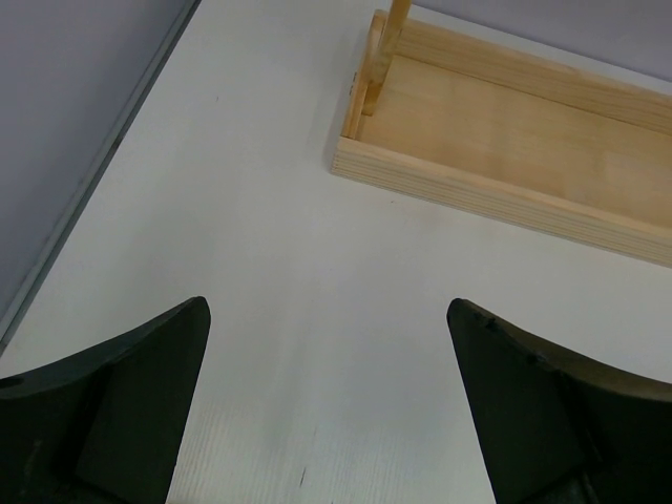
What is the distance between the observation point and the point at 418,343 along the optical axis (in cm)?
41.7

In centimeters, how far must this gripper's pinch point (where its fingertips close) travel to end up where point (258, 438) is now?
26.5

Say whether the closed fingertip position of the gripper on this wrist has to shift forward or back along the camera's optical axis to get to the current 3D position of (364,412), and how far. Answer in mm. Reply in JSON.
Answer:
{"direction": "forward", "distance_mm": 234}

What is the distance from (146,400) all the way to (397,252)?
37.5cm

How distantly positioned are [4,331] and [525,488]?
0.45 metres

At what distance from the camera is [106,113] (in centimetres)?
47.0

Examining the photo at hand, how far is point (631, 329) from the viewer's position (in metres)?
0.46

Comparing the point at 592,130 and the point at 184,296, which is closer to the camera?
the point at 184,296

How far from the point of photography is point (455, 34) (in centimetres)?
53.8

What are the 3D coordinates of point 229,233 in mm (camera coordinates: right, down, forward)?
(-114, -24, 433)

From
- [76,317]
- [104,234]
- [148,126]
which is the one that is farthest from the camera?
[148,126]

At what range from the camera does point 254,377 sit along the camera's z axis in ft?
1.25

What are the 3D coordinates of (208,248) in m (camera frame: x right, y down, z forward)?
(-0.134, -0.008, 0.423)

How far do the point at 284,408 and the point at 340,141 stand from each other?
276mm

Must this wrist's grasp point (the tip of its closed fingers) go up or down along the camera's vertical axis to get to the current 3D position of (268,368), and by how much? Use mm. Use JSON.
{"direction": "down", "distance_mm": 87}

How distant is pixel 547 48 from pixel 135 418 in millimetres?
754

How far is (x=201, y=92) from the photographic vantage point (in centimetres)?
49.9

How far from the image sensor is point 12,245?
1.275ft

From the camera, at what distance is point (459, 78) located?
1.871 ft

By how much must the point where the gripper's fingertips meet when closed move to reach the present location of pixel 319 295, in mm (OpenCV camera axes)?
(-16, 21, 272)

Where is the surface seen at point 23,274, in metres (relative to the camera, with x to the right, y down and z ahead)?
(-0.307, 0.018, 0.395)

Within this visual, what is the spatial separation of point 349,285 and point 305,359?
90 millimetres

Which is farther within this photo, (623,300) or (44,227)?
(623,300)

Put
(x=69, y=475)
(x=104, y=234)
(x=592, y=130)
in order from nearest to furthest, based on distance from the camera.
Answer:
(x=69, y=475) → (x=104, y=234) → (x=592, y=130)

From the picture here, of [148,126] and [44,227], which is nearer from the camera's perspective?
[44,227]

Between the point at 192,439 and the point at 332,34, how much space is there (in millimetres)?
535

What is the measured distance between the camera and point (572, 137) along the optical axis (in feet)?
1.83
